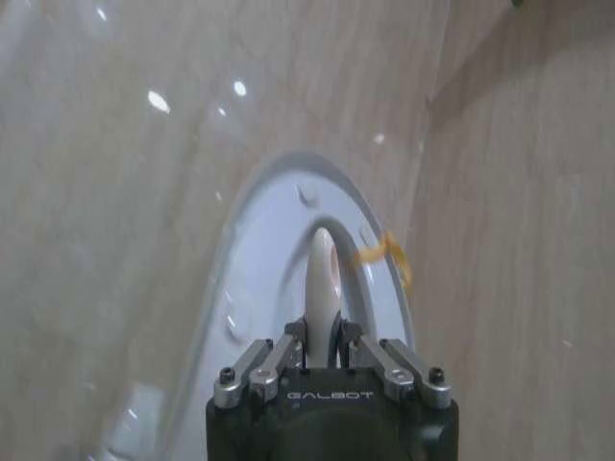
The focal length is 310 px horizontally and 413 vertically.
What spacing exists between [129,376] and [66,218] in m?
0.26

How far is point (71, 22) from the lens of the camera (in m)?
0.61

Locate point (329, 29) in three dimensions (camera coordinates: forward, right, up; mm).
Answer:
(986, 56, 485)

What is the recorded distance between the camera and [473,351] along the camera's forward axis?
2.650 feet

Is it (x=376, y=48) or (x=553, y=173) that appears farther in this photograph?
(x=376, y=48)

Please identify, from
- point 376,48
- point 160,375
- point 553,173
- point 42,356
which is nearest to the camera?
point 42,356

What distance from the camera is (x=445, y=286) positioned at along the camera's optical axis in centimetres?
93.7

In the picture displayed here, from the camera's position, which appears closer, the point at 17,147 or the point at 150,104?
the point at 17,147

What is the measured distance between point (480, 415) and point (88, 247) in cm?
89.2

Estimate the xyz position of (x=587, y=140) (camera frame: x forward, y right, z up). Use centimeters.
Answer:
(75.6, 67.5, 17.0)

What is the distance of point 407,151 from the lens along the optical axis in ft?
3.78

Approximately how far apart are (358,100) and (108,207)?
2.504ft

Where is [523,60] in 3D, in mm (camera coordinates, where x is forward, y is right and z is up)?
(986, 675, 414)

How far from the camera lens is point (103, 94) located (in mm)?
625

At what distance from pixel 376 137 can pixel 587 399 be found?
74.8cm

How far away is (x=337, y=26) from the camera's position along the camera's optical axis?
1008 millimetres

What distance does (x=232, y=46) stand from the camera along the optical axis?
31.55 inches

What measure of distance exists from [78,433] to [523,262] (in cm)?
101.1

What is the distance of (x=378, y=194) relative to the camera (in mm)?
1054

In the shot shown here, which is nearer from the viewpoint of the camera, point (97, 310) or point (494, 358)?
point (97, 310)

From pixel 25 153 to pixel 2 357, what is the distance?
0.26m

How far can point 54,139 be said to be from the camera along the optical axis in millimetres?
574

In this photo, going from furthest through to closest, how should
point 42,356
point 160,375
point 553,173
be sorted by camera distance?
point 553,173, point 160,375, point 42,356
